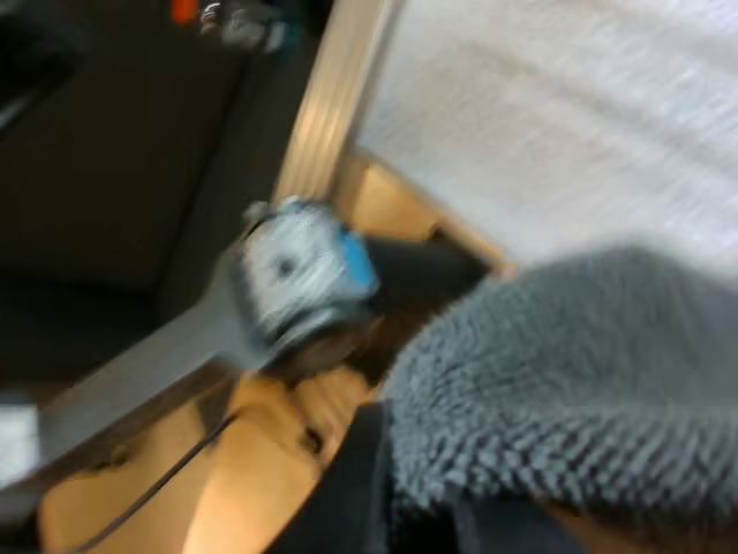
Which has the larger distance to the camera, point <397, 75> or point <338, 492>? Return JSON.
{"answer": "point <397, 75>"}
How far off is point <419, 76> from whoever took this picture (inches)? Return JSON.
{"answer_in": 17.0}
From the camera, how far is point <386, 113> (inches)? Return JSON.
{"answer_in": 17.9}
Estimate, in the real 3D scene, the distance from point <338, 492> to point <393, 94>. Give it in inches. Return JSON.
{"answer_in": 15.7}
Order point <393, 94> and point <351, 481> by distance to the camera: which is closest? Return JSON.
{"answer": "point <351, 481>"}
From this vantage point, how far off is point <450, 122> (inches)? Return JSON.
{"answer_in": 16.3}
